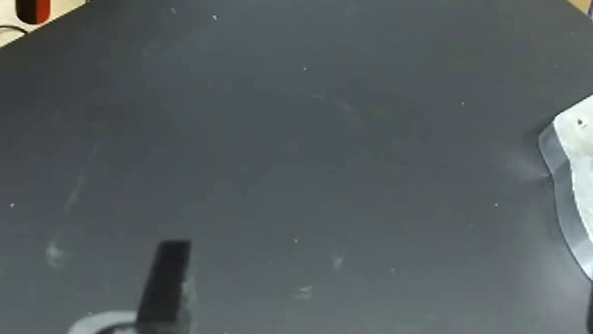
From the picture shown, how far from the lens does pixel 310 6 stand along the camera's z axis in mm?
507

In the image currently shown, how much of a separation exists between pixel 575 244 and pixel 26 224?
12.31 inches

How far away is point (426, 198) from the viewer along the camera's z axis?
1.457 feet

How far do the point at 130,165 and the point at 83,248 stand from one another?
0.182 feet

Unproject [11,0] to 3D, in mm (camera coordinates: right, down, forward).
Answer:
(-546, -319, 1401)

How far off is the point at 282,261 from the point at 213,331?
56mm

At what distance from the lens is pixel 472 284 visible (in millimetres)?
419

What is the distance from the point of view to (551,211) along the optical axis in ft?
1.531

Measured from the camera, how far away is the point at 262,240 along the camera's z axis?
1.300 feet

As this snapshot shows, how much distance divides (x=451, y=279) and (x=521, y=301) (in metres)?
0.042

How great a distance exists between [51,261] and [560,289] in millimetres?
284

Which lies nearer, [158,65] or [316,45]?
[158,65]

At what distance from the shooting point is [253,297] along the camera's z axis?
1.236 ft

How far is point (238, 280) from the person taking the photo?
14.94 inches

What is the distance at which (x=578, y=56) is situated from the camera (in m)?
0.558

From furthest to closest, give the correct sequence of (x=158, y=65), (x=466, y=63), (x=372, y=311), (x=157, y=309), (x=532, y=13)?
(x=532, y=13) → (x=466, y=63) → (x=158, y=65) → (x=372, y=311) → (x=157, y=309)

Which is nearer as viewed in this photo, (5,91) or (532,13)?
(5,91)

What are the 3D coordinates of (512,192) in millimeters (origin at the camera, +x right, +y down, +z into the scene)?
(133, 16, 466)

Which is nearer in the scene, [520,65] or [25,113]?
[25,113]

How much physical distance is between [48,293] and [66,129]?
0.316 feet

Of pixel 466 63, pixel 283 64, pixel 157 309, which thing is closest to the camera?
pixel 157 309

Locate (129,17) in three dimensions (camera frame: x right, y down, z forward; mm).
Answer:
(-104, -92, 456)

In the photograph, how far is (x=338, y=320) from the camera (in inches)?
15.10
